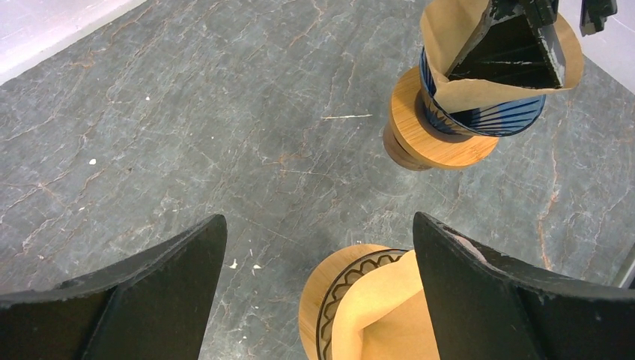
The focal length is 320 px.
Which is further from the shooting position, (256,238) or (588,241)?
(588,241)

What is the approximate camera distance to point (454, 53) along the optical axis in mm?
225

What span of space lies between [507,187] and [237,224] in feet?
1.149

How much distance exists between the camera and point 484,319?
0.083 meters

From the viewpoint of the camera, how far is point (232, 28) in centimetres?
44.6

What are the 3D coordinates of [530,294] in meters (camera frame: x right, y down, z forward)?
(0.042, 0.023, 0.065)

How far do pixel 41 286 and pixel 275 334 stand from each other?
24.4 cm

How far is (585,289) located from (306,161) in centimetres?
35.0

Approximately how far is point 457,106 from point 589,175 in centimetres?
35.1

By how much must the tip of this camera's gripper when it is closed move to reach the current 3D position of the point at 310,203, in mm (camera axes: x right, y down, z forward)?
(-13, 9, 239)

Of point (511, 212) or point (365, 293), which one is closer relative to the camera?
point (365, 293)

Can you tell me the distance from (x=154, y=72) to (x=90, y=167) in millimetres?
141

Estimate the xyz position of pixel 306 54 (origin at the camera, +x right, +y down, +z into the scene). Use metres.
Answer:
(-0.022, -0.175, 0.449)

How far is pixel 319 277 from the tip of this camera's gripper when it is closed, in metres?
0.139

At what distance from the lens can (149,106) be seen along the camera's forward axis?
0.398m

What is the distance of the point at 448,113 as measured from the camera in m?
0.239

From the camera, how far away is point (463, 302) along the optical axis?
95mm

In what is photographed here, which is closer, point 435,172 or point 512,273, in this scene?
point 512,273

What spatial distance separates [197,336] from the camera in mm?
114

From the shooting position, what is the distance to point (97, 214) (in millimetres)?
355

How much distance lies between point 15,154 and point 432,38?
45.0 cm

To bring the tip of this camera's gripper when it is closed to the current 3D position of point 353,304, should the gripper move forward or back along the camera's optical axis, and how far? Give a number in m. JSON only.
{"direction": "forward", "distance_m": 0.045}

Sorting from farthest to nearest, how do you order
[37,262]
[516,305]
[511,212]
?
1. [511,212]
2. [37,262]
3. [516,305]

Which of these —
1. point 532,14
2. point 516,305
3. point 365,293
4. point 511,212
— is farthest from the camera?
point 511,212

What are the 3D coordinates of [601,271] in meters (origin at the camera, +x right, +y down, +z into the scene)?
(0.356, 0.115, 0.410)

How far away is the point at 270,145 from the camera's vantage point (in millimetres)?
404

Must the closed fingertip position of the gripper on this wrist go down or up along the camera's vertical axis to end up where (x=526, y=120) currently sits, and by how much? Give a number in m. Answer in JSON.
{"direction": "up", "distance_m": 0.061}
